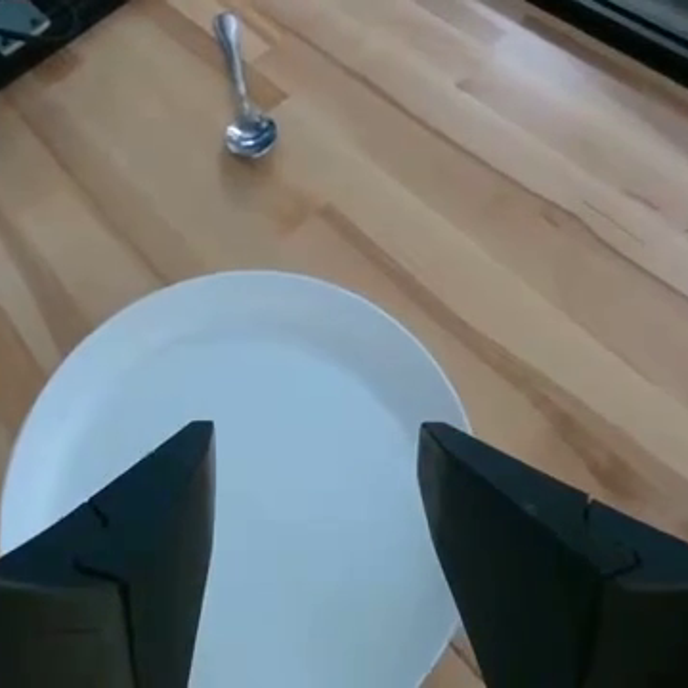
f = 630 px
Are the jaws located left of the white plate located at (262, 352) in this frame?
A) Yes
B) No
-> B) No
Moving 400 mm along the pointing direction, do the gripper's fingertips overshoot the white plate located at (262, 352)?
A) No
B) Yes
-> B) Yes
